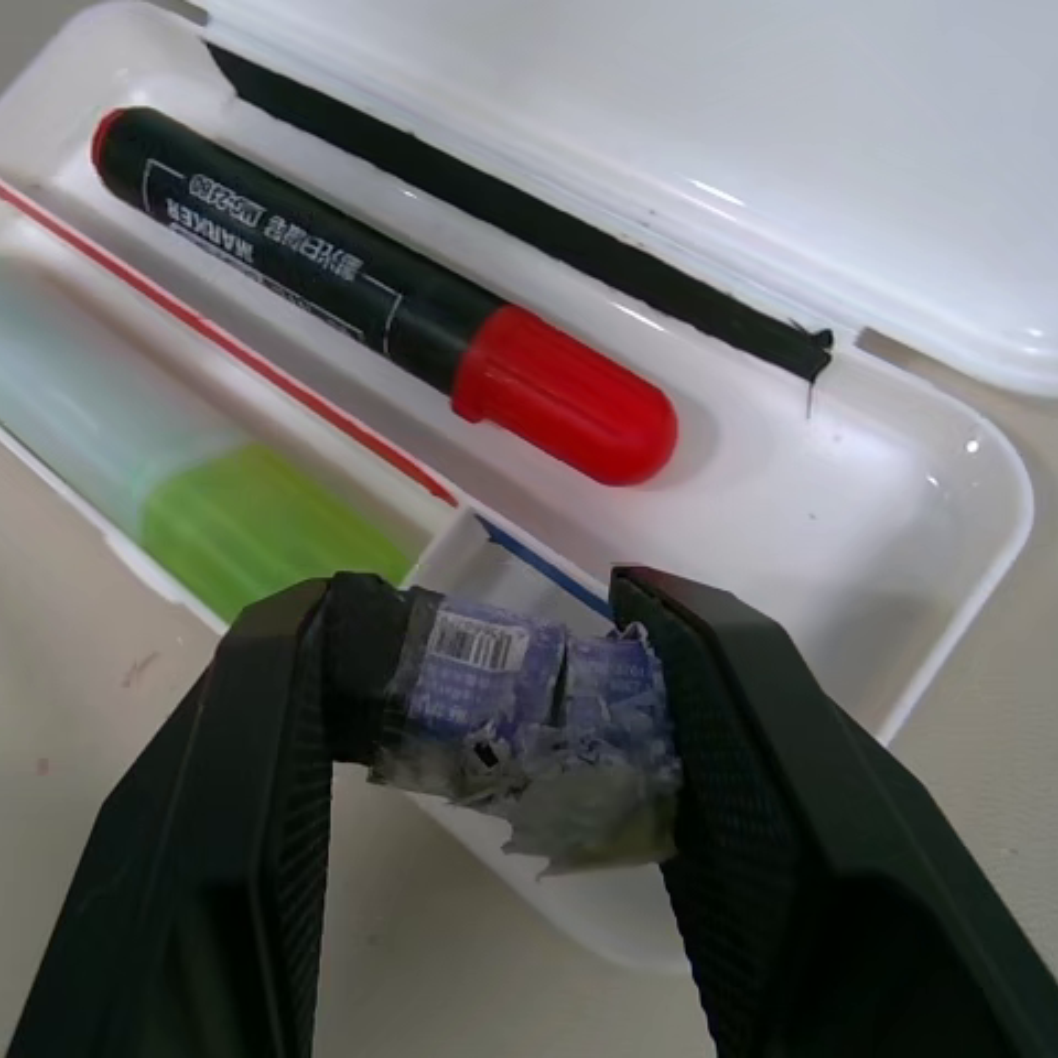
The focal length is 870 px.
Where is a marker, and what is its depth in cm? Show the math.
Location: (503, 364)
Edges: (358, 340), (407, 249)
Apparent size = sqrt((407 - 358)^2 + (340 - 249)^2) = 103 px
True size: about 1.7 cm
Depth = focal length * true size / apparent size = 870 * 1.7 / 103 = 14.4 cm
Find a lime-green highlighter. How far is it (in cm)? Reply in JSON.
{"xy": [210, 501], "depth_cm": 13.4}
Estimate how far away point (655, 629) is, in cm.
8.5
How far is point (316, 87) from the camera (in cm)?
16.0
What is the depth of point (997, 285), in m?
0.107
